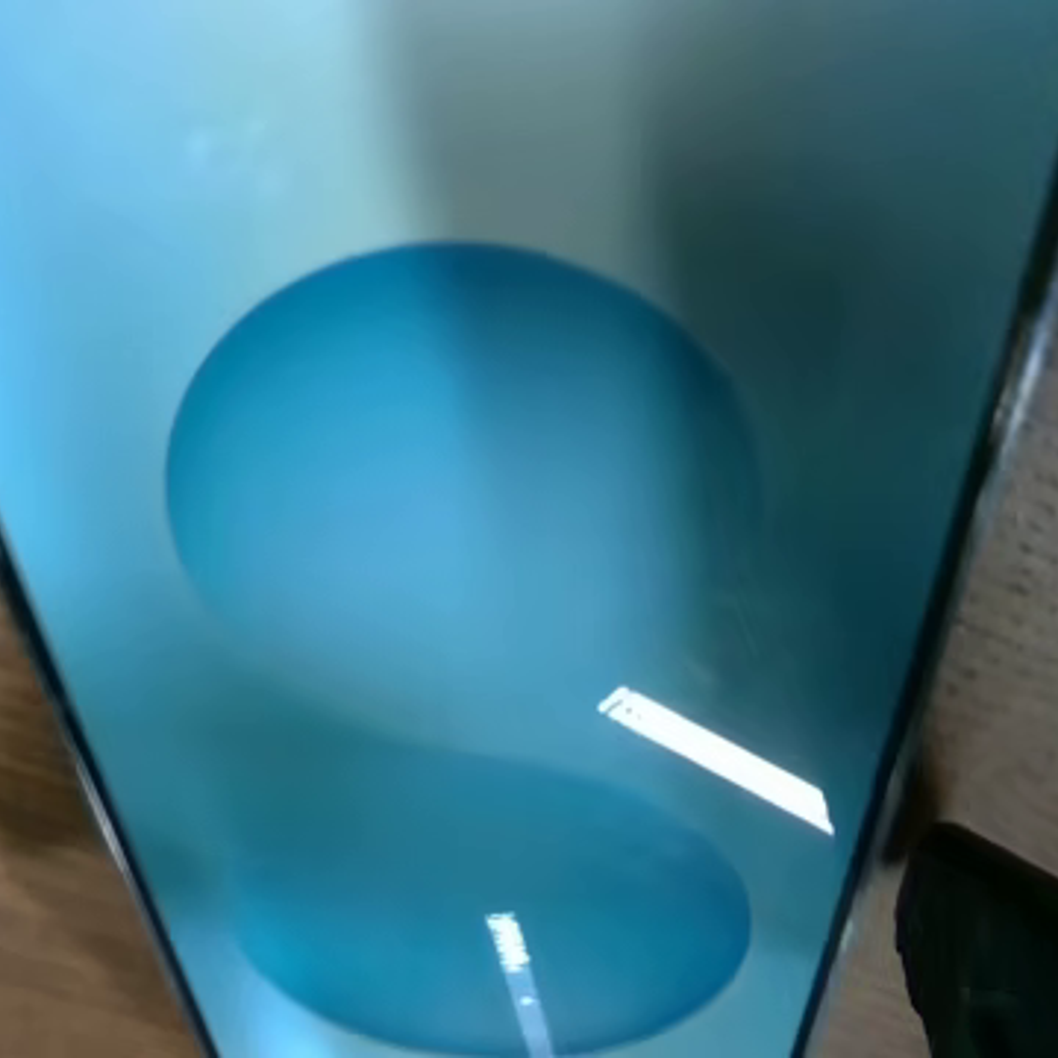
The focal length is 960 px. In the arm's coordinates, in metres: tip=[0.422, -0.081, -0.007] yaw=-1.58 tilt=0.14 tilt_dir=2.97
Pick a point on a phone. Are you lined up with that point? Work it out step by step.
Phone: at (468, 327)
Where the gripper would land: (444, 855)
Error right in the image: about 0.000 m
Error up in the image: about 0.056 m
Image right, in the arm's axes = (cos(yaw), sin(yaw)) = (cos(-1.58), sin(-1.58)) = (-0.009, -1.000)
Image up, in the arm's axes = (-sin(yaw), cos(yaw)) = (1.000, -0.009)
Move = error right * image right + error up * image up = 0.000 * (-0.009, -1.000) + 0.056 * (1.000, -0.009) = (0.056, -0.001) m
Target = tip + move = (0.422, -0.081) + (0.056, -0.001) = (0.478, -0.082) m
Length of the move = sqrt(0.056^2 + (-0.001)^2) = 0.056 m
Lined up (within 0.02 m)? 0.056 >= 0.02, so no
